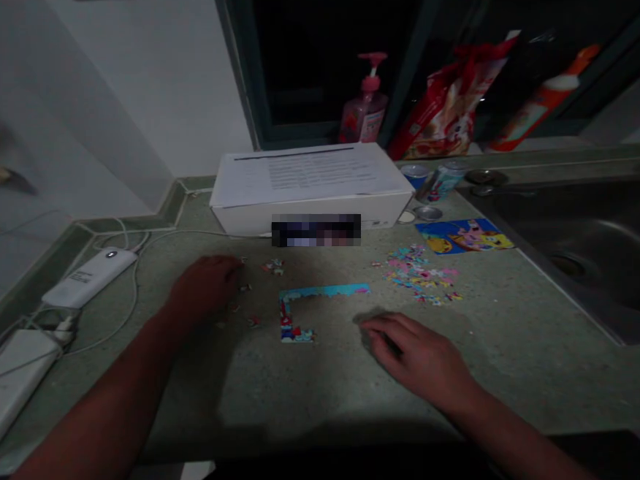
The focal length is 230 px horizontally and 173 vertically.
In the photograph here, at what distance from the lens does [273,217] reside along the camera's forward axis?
1.364ft

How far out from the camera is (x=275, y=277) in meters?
0.399

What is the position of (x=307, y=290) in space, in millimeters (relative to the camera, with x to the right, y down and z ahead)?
(-22, 113, 383)

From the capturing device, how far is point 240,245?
0.452 meters

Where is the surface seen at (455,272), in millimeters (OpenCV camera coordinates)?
(231, 74, 423)

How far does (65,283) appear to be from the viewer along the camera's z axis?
1.119ft

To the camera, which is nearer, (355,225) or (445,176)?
(355,225)

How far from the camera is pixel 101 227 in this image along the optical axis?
45.9cm

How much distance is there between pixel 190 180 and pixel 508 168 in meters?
0.830

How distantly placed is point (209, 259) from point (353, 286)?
250 millimetres

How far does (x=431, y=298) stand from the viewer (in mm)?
384

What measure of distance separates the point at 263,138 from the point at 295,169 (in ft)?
0.799

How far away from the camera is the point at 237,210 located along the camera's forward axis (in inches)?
16.48

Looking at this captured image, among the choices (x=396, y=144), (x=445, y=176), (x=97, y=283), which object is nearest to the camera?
(x=97, y=283)

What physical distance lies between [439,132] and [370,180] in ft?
0.898

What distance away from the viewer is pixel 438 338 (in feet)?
0.932

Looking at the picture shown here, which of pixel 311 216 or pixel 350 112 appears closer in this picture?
pixel 311 216

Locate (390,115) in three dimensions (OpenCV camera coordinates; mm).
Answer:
(176, -418, 599)

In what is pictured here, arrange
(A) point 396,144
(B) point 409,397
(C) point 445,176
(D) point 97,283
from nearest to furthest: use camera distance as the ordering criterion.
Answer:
1. (B) point 409,397
2. (D) point 97,283
3. (C) point 445,176
4. (A) point 396,144

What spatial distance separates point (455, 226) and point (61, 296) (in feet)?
2.475

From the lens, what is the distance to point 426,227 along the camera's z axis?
0.501 meters

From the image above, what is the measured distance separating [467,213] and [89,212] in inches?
31.45

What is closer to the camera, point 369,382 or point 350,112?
point 369,382
